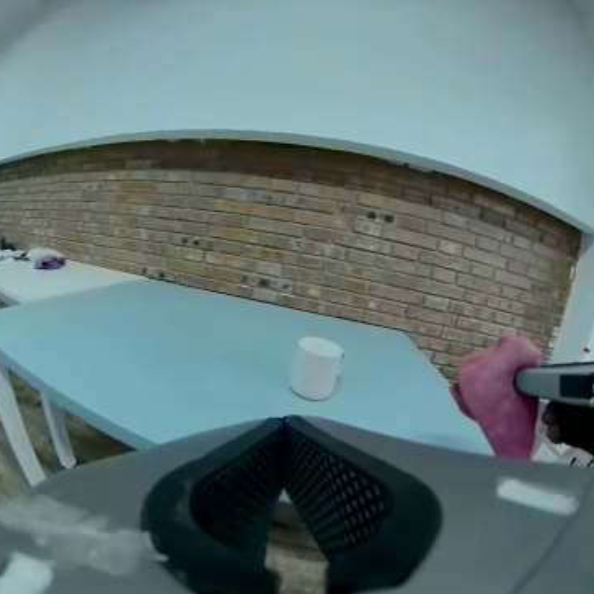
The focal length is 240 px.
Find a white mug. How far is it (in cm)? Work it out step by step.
Location: (315, 367)
Opposite edges: (293, 363), (339, 375)
Apparent span = sqrt((339 - 293)^2 + (375 - 363)^2) = 48 px
Physical span ≈ 7.8 cm
Depth = focal length * physical span / apparent span = 240 * 7.8 / 48 = 39.0 cm
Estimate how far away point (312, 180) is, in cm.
86.0
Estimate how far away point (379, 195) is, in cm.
82.0
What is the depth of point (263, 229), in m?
0.931
